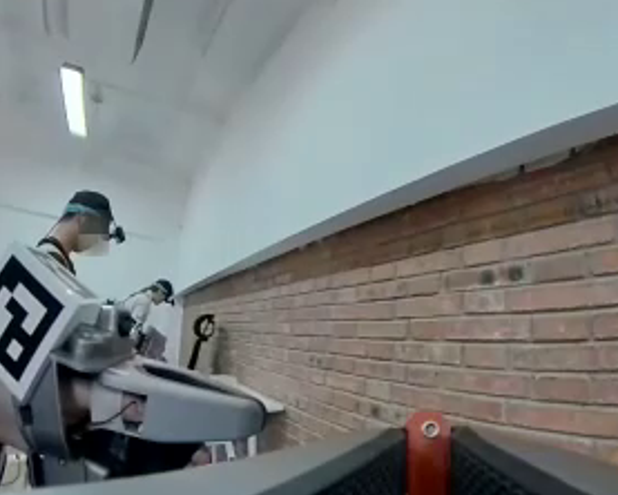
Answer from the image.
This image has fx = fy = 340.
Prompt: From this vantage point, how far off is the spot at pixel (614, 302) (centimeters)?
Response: 39.6 centimeters

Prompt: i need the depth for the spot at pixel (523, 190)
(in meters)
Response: 0.603 meters

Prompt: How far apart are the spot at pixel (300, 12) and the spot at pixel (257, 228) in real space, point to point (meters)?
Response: 1.489 meters

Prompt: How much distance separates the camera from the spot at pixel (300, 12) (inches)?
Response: 80.3 inches

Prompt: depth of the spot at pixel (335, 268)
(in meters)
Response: 1.211 meters

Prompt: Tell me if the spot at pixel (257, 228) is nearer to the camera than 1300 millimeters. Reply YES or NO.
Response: NO

